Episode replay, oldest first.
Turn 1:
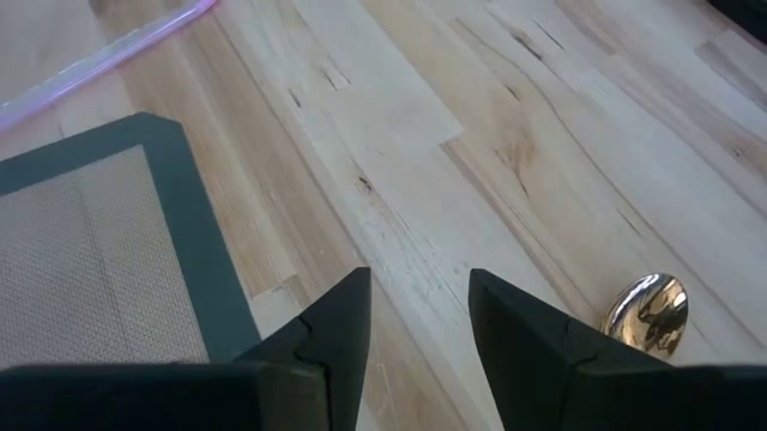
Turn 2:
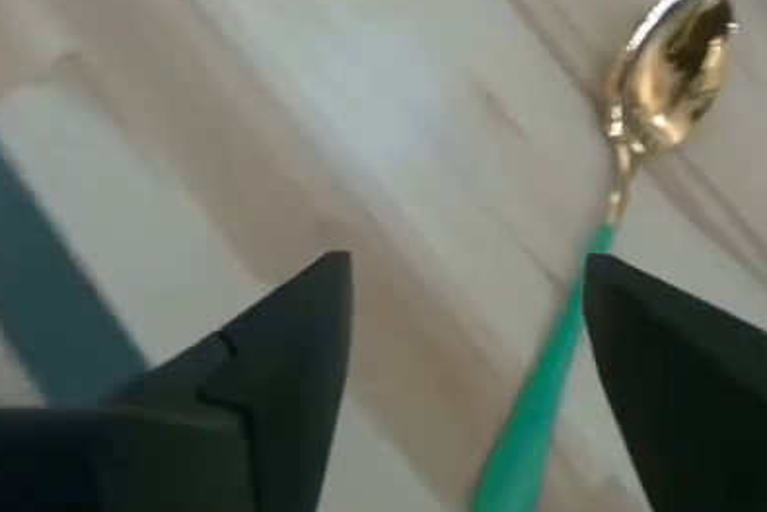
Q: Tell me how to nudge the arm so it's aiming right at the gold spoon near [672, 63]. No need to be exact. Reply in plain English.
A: 6 centimetres right and 2 centimetres up in the gripper frame.
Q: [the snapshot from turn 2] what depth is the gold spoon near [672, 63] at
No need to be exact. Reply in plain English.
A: The depth is 17 centimetres.
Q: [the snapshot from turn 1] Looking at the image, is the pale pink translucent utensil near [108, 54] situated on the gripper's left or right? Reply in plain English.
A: Left for the pale pink translucent utensil near [108, 54].
